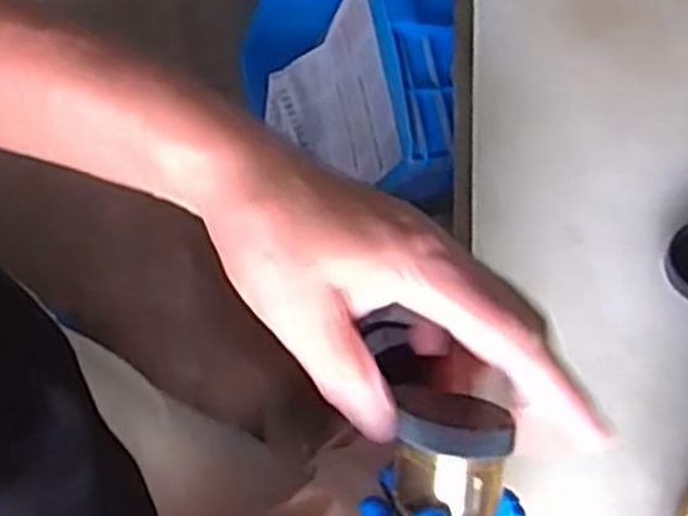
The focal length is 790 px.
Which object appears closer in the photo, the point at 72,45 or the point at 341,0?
the point at 72,45

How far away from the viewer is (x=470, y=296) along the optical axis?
0.968 ft

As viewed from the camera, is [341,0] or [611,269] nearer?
[611,269]

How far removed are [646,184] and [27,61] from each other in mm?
302

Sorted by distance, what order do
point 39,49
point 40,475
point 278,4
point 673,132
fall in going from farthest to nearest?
point 278,4 → point 673,132 → point 40,475 → point 39,49

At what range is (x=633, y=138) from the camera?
421mm

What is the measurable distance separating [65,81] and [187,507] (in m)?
0.320

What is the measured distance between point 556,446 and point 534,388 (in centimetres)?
3.8

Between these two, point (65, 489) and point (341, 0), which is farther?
point (341, 0)

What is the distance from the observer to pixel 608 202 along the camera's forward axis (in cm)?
41.9

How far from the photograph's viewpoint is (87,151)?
0.312 m

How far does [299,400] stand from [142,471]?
513 mm

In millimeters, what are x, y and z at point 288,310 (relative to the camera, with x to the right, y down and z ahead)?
(-21, 19, 293)

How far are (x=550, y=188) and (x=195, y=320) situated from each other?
72.5cm

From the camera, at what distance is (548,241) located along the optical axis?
0.425 metres

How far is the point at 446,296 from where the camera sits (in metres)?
0.296

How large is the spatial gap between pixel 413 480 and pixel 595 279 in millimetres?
166

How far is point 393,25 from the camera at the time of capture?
0.698m

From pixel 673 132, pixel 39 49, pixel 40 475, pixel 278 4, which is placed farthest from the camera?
pixel 278 4

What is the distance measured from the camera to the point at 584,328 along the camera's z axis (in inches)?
16.65

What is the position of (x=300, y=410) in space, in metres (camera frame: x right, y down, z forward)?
(-0.058, 0.192, 1.014)

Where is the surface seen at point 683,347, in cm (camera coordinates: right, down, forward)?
(16.1, 4.2, 41.4)

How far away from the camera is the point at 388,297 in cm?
30.2
